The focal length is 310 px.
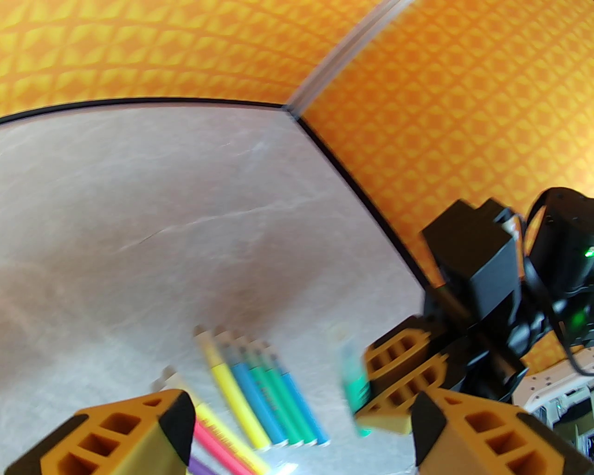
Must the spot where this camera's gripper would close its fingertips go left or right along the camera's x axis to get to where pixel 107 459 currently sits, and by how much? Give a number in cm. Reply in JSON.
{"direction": "left", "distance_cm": 3.5}

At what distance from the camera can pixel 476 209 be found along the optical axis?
0.437ft

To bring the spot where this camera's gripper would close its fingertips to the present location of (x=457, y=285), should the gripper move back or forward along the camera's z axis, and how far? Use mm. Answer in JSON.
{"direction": "forward", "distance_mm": 44}

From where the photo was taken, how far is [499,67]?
47.0 centimetres

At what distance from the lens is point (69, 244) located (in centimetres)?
24.8

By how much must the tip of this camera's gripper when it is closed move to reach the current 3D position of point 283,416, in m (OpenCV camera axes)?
(-0.007, 0.122, 0.190)

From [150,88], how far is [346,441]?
60.6cm

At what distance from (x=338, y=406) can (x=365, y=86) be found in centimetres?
68.2

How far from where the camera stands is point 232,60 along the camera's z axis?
19.67 inches

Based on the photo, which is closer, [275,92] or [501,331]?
[501,331]

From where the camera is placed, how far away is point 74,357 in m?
0.201

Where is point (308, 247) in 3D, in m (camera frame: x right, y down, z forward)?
(0.020, -0.004, 0.477)

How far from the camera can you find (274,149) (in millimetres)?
581

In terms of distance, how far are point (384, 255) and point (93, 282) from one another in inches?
20.71

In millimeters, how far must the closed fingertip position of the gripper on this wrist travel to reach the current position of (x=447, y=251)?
96

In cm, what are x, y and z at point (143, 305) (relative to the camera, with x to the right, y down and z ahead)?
(-14.7, 5.5, 27.3)

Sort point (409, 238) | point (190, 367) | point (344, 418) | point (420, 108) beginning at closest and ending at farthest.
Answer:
point (190, 367), point (344, 418), point (420, 108), point (409, 238)

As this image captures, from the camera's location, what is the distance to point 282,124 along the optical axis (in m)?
0.666

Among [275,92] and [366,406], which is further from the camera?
[275,92]

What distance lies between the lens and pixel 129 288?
0.271 m

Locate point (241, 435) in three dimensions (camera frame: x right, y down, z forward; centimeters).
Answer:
(-5.2, 18.0, 25.8)

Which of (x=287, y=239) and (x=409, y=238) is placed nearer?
(x=287, y=239)

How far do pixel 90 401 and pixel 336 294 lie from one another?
0.359m

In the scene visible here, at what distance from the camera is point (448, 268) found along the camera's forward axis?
13.0 cm

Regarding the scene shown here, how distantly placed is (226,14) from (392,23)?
0.426 metres

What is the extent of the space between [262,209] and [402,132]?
1.362 feet

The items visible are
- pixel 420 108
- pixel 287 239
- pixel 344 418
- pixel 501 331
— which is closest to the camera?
pixel 501 331
